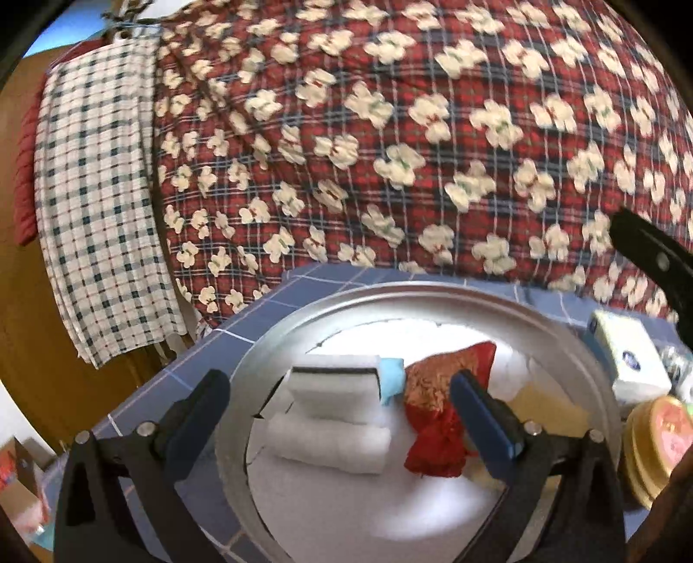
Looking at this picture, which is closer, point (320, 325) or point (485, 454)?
point (485, 454)

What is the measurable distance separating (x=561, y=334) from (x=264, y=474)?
25.3cm

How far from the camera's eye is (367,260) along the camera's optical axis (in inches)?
19.56

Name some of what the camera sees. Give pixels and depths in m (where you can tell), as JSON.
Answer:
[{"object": "red-and-gold pouch", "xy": [437, 412], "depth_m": 0.152}, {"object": "round metal basin", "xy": [576, 347]}, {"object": "yellow sponge", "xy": [545, 407], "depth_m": 0.110}, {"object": "white sponge", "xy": [333, 390], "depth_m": 0.151}]

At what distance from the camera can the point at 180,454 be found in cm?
6.1

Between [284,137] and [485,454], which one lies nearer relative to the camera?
[485,454]

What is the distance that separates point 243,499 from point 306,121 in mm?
489

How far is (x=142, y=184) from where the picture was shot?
0.52 meters

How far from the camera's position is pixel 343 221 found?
469mm

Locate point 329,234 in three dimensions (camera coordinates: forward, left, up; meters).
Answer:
(0.501, 0.018, 0.120)

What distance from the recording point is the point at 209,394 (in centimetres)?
8.6

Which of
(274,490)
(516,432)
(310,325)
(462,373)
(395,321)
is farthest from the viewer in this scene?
(395,321)

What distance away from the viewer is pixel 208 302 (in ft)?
2.25

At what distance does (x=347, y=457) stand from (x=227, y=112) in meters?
0.61

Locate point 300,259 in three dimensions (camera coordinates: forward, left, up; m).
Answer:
(0.562, 0.082, 0.079)

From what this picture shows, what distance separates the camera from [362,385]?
0.15m

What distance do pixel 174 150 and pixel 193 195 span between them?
0.501 feet

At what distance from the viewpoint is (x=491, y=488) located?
0.375ft
